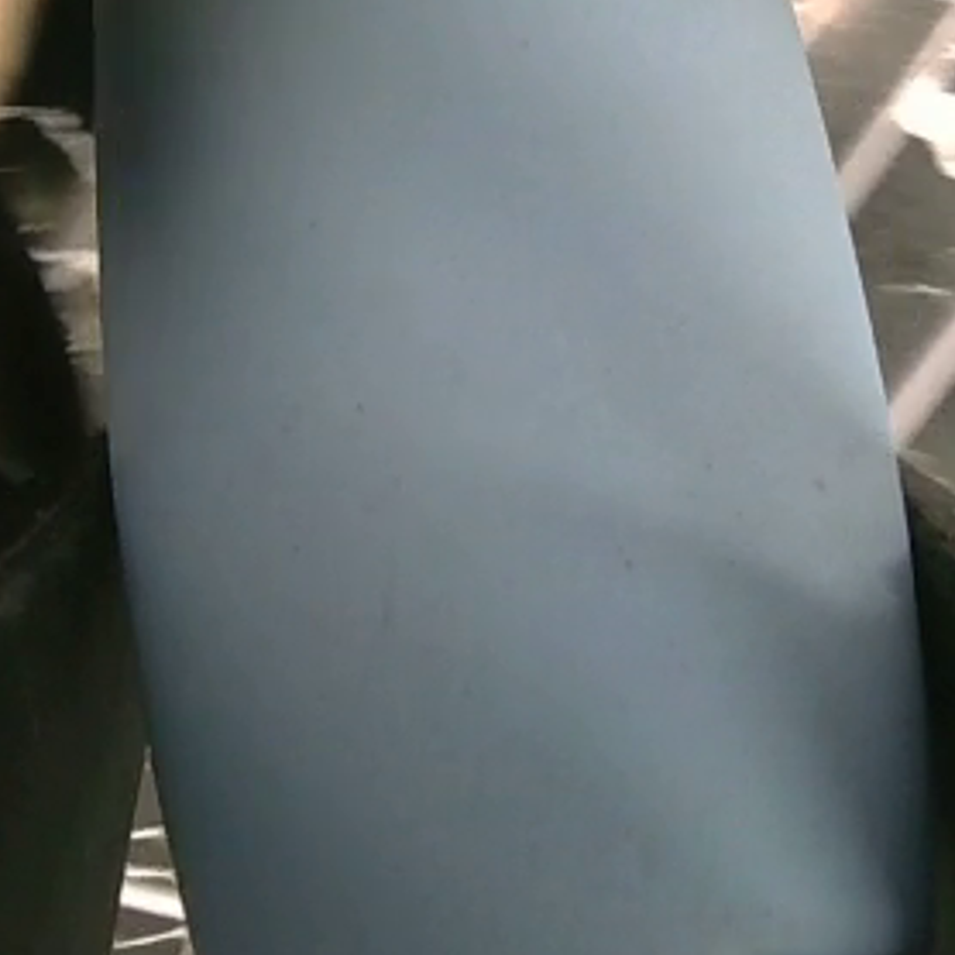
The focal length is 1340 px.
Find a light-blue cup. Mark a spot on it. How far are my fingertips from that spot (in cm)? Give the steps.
Where the fingertips would meet: pixel (516, 458), depth ≈ 14.9 cm
Light-blue cup: pixel (517, 561), depth ≈ 9.1 cm
Ahead = object depth − fingertip depth = 9.1 − 14.9 = -5.8 cm
Right of the fingertips ≈ 0.1 cm
Down from the fingertips ≈ 0.0 cm
Straight-line distance = √(ahead² + right² + down²) = √((-5.8)² + 0.1² + 0.0²) = 5.8 cm
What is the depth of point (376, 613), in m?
0.090
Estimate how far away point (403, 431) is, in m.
0.095
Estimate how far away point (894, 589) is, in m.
0.102
